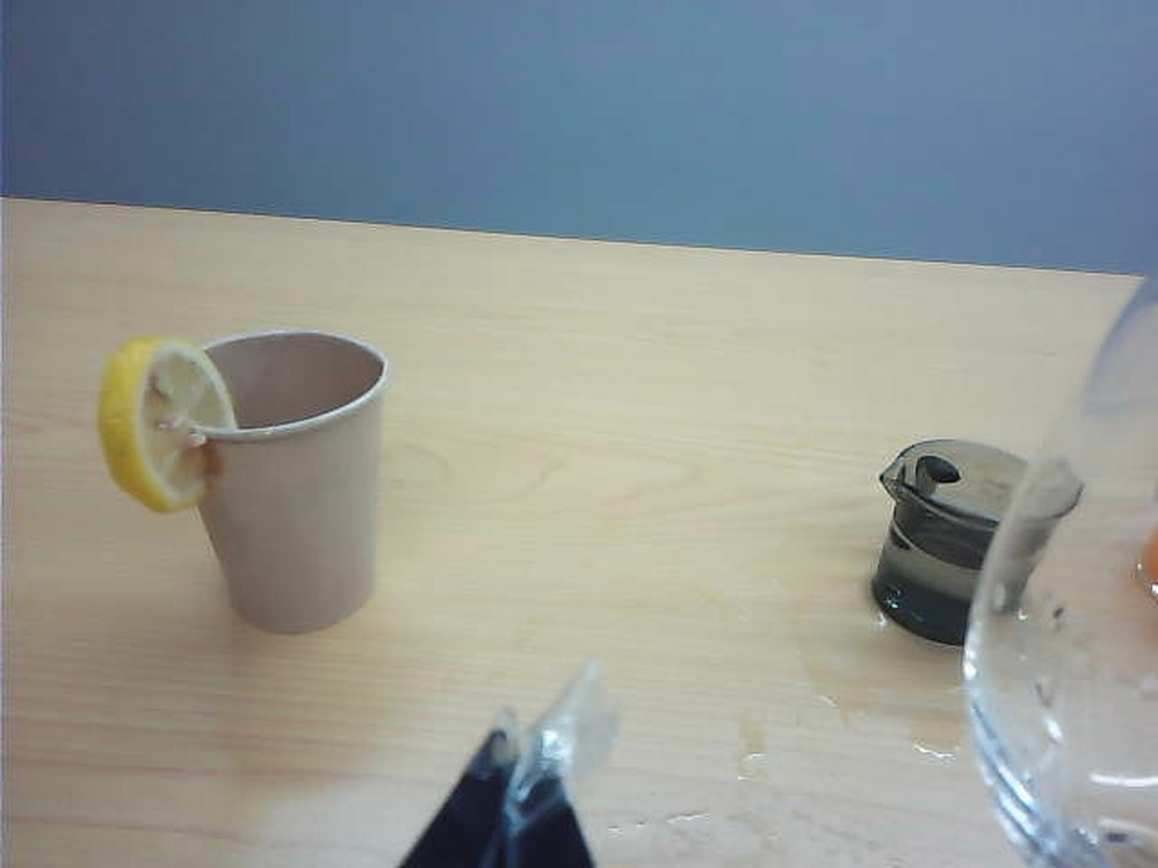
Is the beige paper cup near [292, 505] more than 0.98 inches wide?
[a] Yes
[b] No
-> a
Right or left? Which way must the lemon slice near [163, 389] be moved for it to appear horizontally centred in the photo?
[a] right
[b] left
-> a
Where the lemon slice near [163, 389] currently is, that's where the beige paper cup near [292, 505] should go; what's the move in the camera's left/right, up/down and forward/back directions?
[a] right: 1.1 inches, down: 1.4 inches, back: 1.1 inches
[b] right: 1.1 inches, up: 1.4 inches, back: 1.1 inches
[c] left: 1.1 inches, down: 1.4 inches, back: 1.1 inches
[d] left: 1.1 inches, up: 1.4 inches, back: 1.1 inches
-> d
